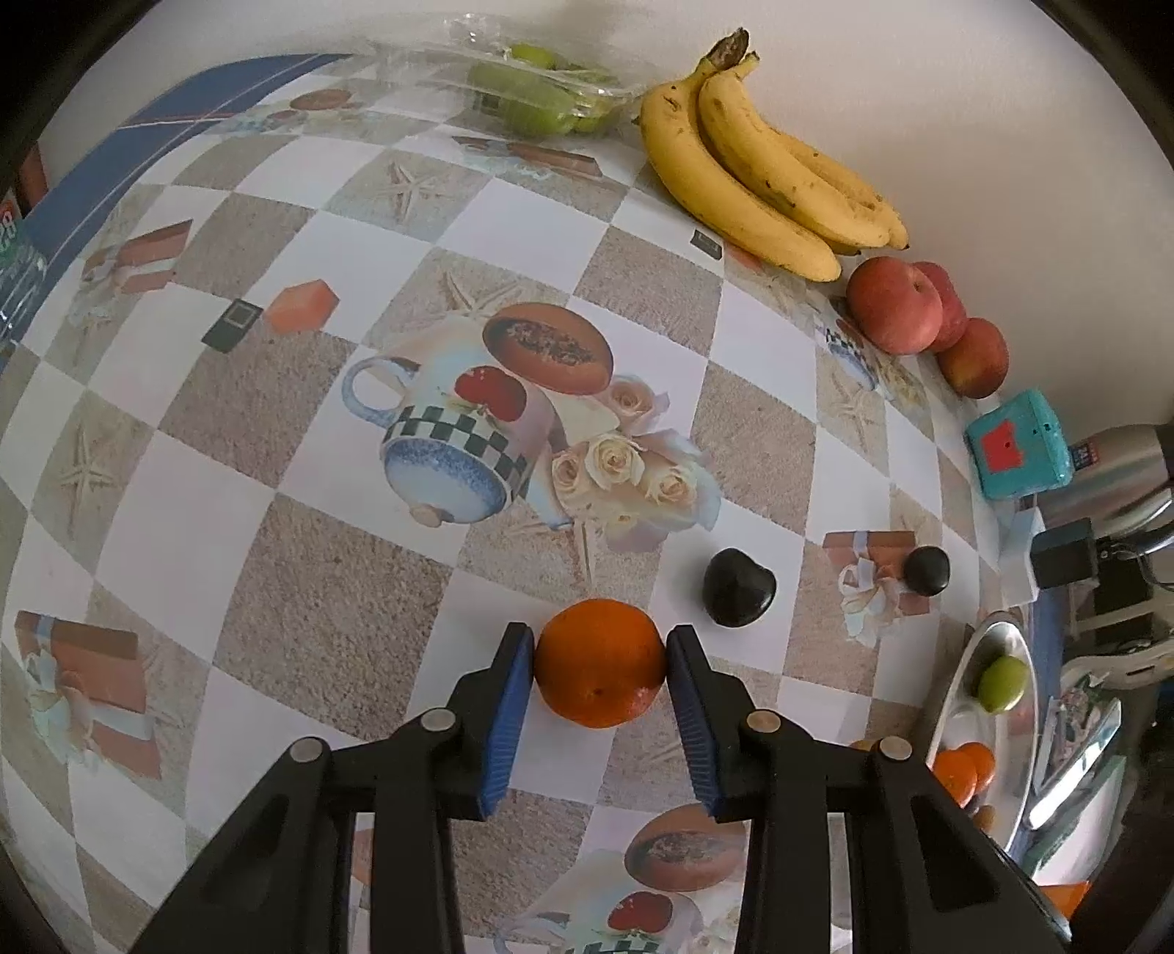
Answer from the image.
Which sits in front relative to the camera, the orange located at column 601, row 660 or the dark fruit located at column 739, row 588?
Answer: The orange is closest.
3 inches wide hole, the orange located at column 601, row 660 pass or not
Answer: yes
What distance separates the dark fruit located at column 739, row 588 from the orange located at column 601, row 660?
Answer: I'd say 2.4 inches.
